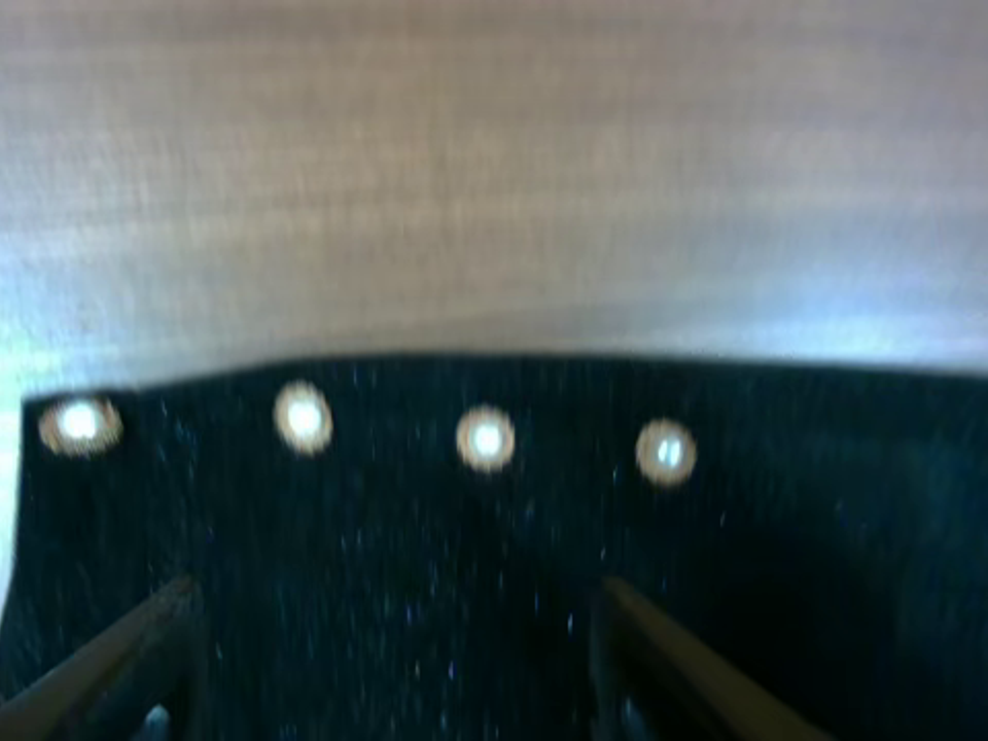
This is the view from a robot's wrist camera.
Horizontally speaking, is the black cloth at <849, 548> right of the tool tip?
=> Yep.
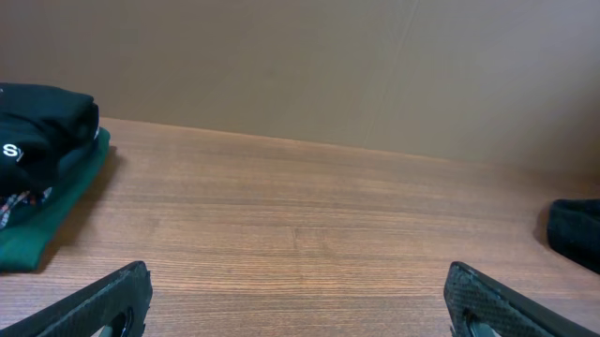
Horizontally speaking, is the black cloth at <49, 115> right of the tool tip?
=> Nope.
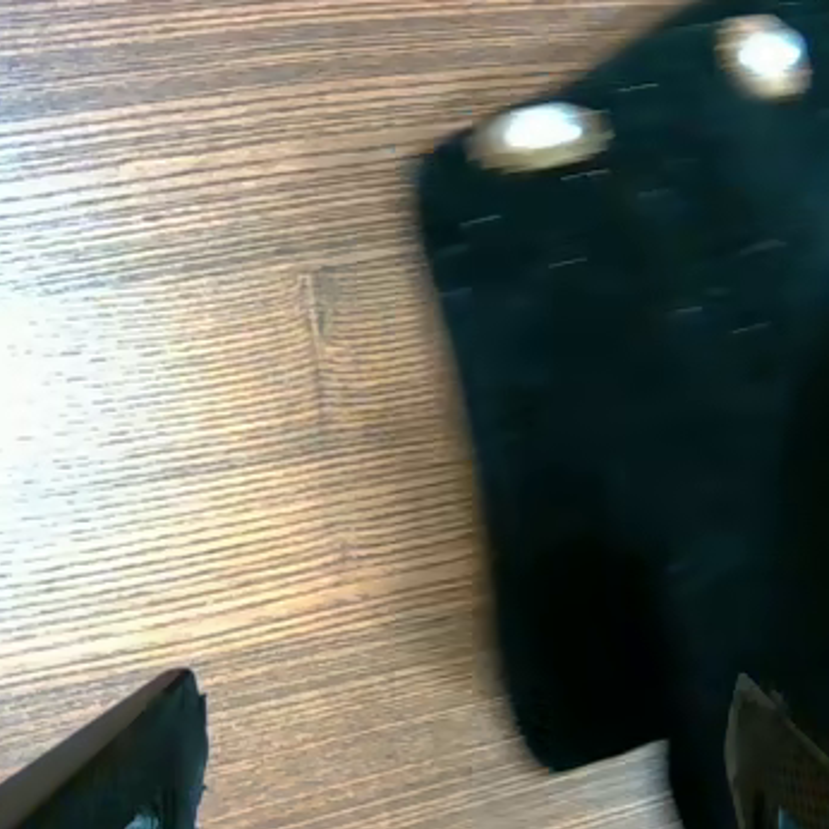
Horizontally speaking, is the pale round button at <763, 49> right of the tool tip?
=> Yep.
